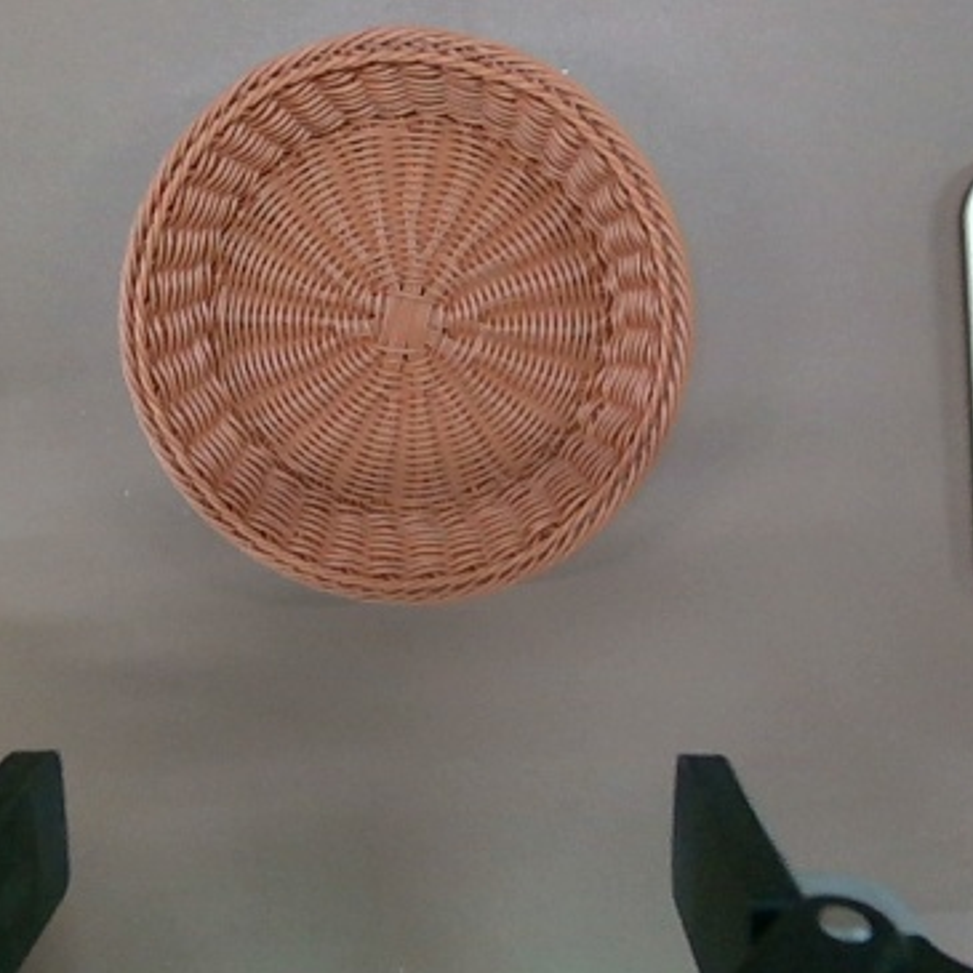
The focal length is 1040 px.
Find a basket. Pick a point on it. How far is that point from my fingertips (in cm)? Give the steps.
Where the fingertips would meet: at (378, 769), depth ≈ 16.3 cm
Basket: at (409, 289), depth ≈ 56.8 cm
Forward = object depth − fingertip depth = 56.8 − 16.3 = 40.5 cm
Right of the fingertips ≈ -1.3 cm
Down from the fingertips ≈ -13.4 cm
Total distance = √(forward² + right² + down²) = √(40.5² + (-1.3)² + (-13.4)²) = 42.7 cm
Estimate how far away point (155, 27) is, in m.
0.55
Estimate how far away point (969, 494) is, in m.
0.60
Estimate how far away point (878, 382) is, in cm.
59.0
